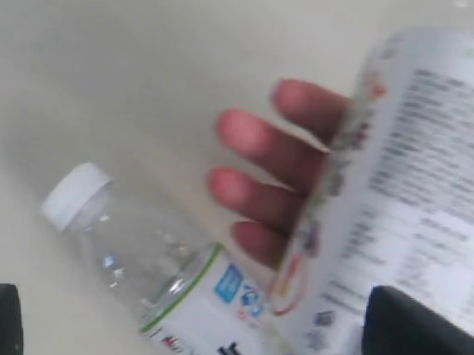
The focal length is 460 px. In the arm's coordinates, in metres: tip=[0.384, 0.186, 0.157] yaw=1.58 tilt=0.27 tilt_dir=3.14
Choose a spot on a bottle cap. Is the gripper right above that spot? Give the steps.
Bottle cap: at (88, 175)
Spot straight below the gripper: (188, 216)
Error right in the picture ≈ -0.058 m
Error up in the picture ≈ 0.028 m
Picture right, in the arm's axes = (cos(yaw), sin(yaw)) = (cos(1.58), sin(1.58)) = (-0.009, 1.000)
Picture up, in the arm's axes = (-sin(yaw), cos(yaw)) = (-1.000, -0.009)
Move = error right × picture right + error up × picture up = -0.058 × (-0.009, 1.000) + 0.028 × (-1.000, -0.009) = (-0.027, -0.058) m
Goal = tip + move = (0.384, 0.186) + (-0.027, -0.058) = (0.357, 0.128) m
Length of the move = √((-0.027)² + (-0.058)²) = 0.064 m
Lined up (within 0.02 m)? 0.064 ≥ 0.02, so no
